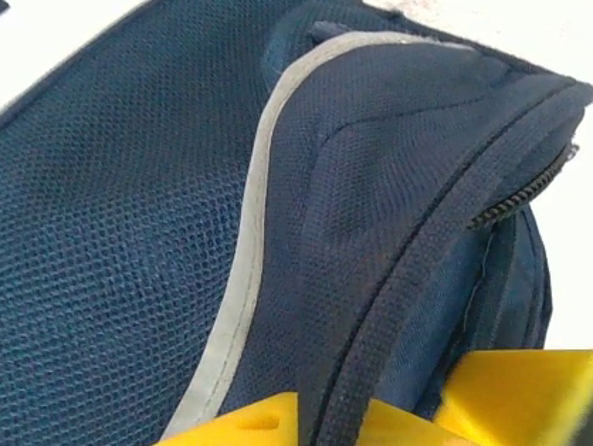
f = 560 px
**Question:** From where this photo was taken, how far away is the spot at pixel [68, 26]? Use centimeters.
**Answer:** 17.7 cm

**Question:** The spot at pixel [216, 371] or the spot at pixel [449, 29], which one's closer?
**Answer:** the spot at pixel [216, 371]

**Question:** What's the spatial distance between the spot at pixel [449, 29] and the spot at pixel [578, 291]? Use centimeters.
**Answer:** 21.9 cm

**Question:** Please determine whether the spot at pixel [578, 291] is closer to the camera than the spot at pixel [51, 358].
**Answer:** nope

